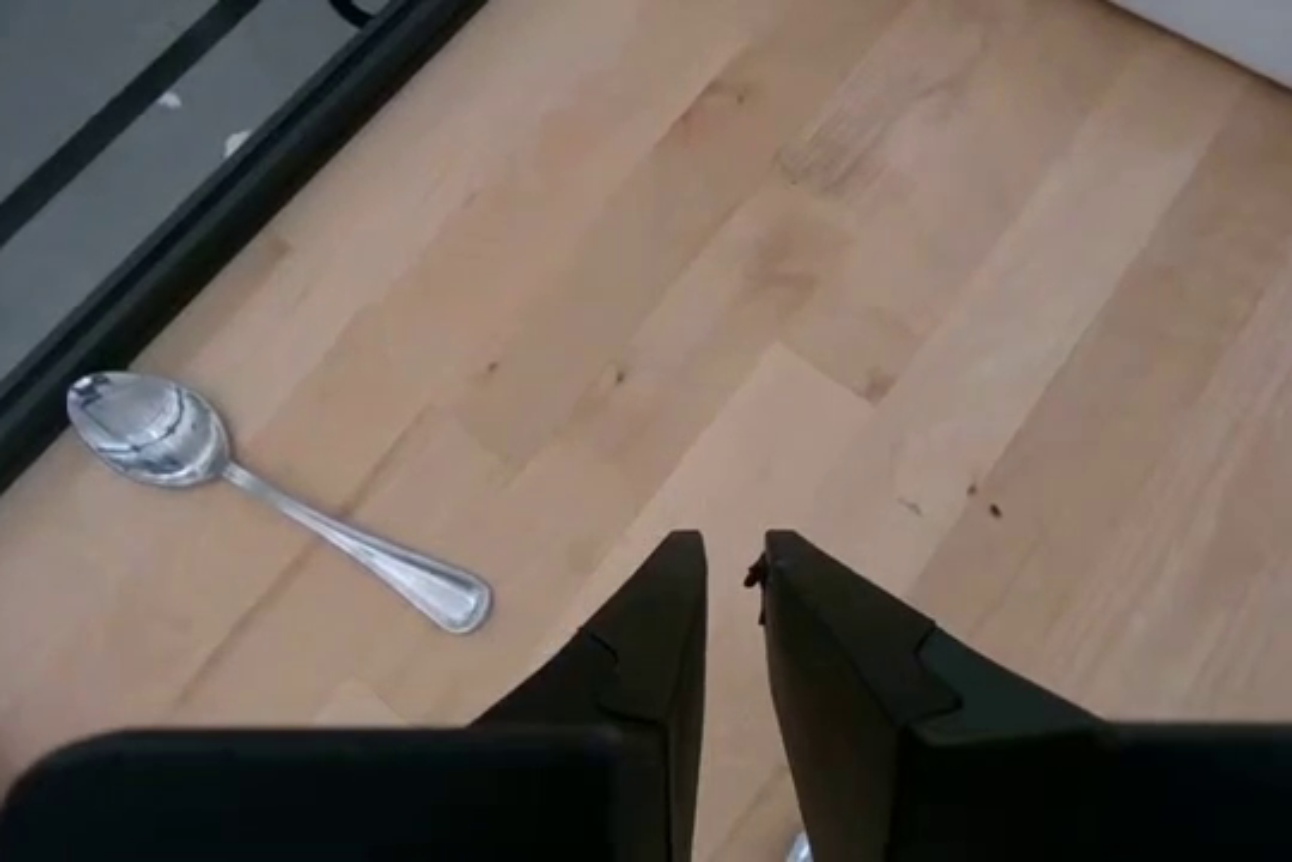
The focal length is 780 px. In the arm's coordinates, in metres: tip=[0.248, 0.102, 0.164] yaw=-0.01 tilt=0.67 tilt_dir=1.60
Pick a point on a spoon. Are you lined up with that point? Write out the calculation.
Spoon: at (147, 422)
Going straight down, the gripper lands at: (713, 648)
Offset right in the picture ≈ -0.209 m
Offset up in the picture ≈ 0.081 m
Picture right, in the arm's axes = (cos(yaw), sin(yaw)) = (cos(-0.01), sin(-0.01)) = (1.000, -0.010)
Picture up, in the arm's axes = (-sin(yaw), cos(yaw)) = (0.010, 1.000)
Move = offset right × picture right + offset up × picture up = -0.209 × (1.000, -0.010) + 0.081 × (0.010, 1.000) = (-0.208, 0.083) m
Target = tip + move = (0.248, 0.102) + (-0.208, 0.083) = (0.040, 0.185) m
Distance to move = √((-0.208)² + 0.083²) = 0.224 m
Lined up (within 0.02 m)? 0.224 ≥ 0.02, so no
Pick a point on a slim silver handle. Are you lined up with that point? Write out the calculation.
Slim silver handle: at (439, 587)
Going straight down, the gripper lands at: (713, 648)
Offset right in the picture ≈ -0.101 m
Offset up in the picture ≈ 0.022 m
Picture right, in the arm's axes = (cos(yaw), sin(yaw)) = (cos(-0.01), sin(-0.01)) = (1.000, -0.010)
Picture up, in the arm's axes = (-sin(yaw), cos(yaw)) = (0.010, 1.000)
Move = offset right × picture right + offset up × picture up = -0.101 × (1.000, -0.010) + 0.022 × (0.010, 1.000) = (-0.101, 0.023) m
Target = tip + move = (0.248, 0.102) + (-0.101, 0.023) = (0.147, 0.125) m
Distance to move = √((-0.101)² + 0.023²) = 0.104 m
Lined up (within 0.02 m)? 0.104 ≥ 0.02, so no
